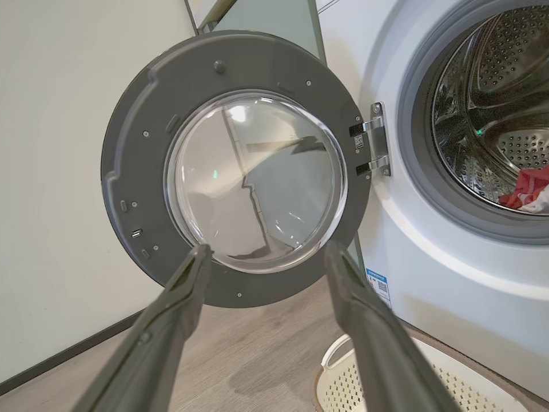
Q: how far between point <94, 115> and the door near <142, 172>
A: Approximately 71.6 cm.
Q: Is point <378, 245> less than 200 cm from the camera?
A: Yes.
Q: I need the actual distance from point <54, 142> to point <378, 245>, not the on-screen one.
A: Approximately 102.7 cm.
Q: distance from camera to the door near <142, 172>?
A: Approximately 39.0 cm.
